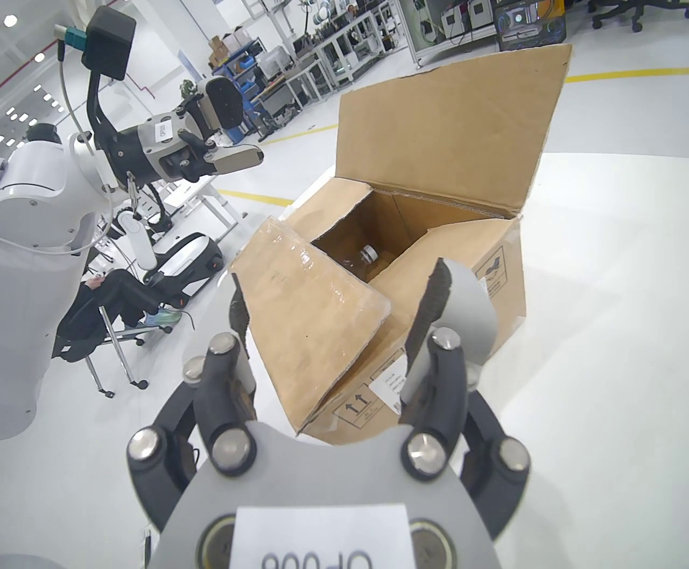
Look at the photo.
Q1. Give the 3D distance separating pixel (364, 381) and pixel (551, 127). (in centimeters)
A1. approx. 181.8 cm

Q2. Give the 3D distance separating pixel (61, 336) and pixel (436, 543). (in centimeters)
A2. approx. 225.3 cm

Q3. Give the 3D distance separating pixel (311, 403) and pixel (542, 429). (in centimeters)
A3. approx. 22.3 cm

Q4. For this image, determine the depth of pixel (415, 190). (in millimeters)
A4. approx. 289 mm

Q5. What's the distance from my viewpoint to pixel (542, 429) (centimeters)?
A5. approx. 22.7 cm

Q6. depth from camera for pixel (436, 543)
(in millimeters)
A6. approx. 48 mm

